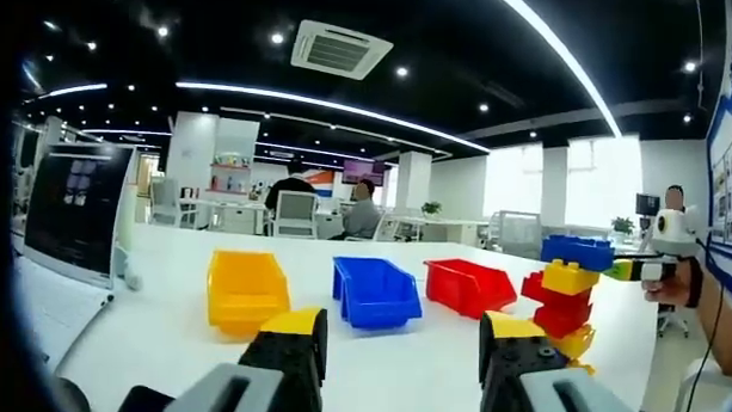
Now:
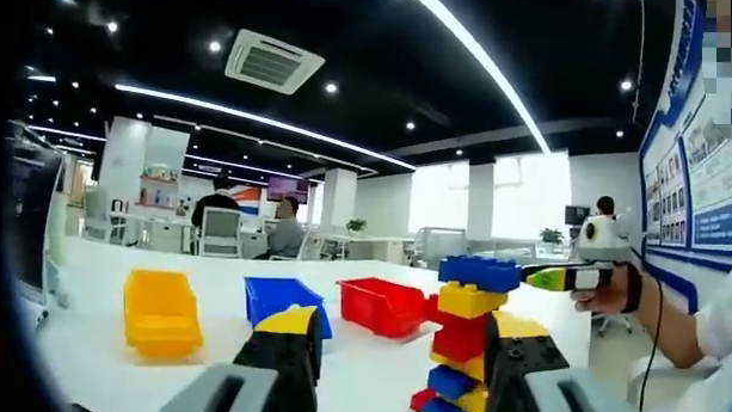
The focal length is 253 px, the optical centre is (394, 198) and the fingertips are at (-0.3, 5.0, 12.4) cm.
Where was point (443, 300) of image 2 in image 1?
[546, 278]
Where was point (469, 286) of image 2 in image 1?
[572, 264]
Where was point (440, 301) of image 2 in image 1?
[543, 278]
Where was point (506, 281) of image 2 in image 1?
[603, 261]
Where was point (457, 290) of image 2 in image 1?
[561, 268]
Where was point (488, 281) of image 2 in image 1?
[588, 260]
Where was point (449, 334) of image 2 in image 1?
[550, 311]
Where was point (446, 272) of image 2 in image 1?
[548, 251]
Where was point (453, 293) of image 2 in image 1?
[556, 270]
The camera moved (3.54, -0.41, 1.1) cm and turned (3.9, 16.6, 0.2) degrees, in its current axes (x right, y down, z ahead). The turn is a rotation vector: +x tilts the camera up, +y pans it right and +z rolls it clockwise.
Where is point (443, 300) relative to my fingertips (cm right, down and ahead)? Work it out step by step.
Match in image 1: (546, 278)
Lens distortion: too large to triangulate
Estimated depth ≈ 18.0 cm
Right of the camera ≈ 3.7 cm
Down from the camera ≈ 7.8 cm
From the fingertips = (right, down, depth) − fingertips = (3.7, 7.8, 18.0) − (-0.3, 5.0, 12.4) = (4.0, 2.8, 5.6) cm
Is that point where the fingertips would close? no
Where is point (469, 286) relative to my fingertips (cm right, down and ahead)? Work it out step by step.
Match in image 1: (572, 264)
Lens distortion: too large to triangulate
Estimated depth ≈ 17.4 cm
Right of the camera ≈ 5.6 cm
Down from the camera ≈ 6.5 cm
From the fingertips = (right, down, depth) − fingertips = (5.6, 6.5, 17.4) − (-0.3, 5.0, 12.4) = (5.9, 1.5, 5.0) cm
Is that point where the fingertips would close? no
